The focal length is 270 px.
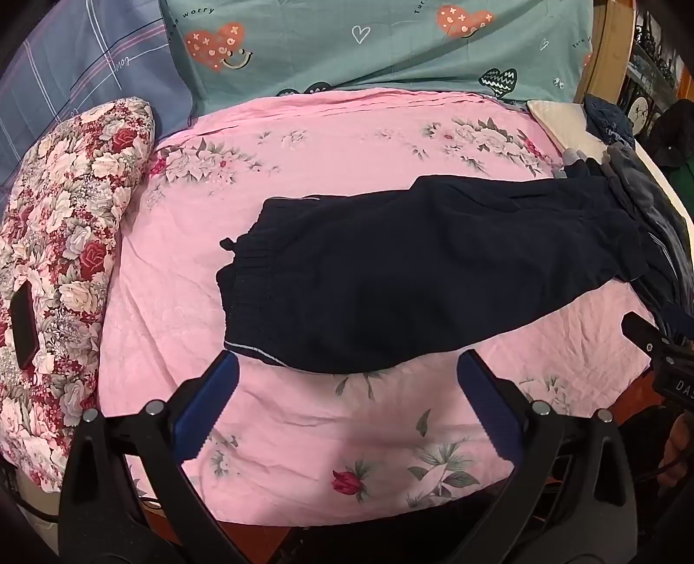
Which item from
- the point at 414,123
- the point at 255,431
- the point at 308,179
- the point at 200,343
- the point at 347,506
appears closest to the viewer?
the point at 347,506

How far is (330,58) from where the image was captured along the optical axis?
1.570 ft

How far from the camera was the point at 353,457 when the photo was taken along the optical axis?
0.216 metres

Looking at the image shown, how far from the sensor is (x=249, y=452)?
218mm

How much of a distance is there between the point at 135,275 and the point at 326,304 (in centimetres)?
33.6

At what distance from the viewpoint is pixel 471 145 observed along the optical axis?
467 millimetres

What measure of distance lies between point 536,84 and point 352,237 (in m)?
0.853

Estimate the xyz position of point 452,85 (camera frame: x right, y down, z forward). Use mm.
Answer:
(281, -507, 534)

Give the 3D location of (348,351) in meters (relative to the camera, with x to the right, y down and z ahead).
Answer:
(0.001, 0.077, 0.267)

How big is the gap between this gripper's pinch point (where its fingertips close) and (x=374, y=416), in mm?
153

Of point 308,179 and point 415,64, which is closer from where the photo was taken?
point 308,179

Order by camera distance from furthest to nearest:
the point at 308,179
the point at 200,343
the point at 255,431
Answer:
the point at 308,179, the point at 200,343, the point at 255,431

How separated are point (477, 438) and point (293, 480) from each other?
0.620ft

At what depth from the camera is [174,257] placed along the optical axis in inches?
13.93

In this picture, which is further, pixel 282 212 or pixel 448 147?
pixel 448 147

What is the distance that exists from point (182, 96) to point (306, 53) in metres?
0.316

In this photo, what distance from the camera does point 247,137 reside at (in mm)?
486

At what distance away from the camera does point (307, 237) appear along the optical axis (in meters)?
0.313

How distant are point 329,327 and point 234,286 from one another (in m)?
0.119

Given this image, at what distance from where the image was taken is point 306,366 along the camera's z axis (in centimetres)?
26.3

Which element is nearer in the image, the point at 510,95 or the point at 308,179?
the point at 308,179

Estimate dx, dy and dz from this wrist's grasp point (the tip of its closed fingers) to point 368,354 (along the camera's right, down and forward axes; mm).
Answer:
(22, 45, 135)

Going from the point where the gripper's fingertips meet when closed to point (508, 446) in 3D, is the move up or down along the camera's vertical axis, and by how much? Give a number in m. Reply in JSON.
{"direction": "down", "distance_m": 0.020}

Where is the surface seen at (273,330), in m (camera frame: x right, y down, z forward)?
(-0.078, 0.058, 0.276)

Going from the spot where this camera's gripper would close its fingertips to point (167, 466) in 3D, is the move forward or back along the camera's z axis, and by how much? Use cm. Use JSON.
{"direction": "back", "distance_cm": 8.8}

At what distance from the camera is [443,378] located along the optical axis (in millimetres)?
254

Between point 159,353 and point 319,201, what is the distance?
0.997ft
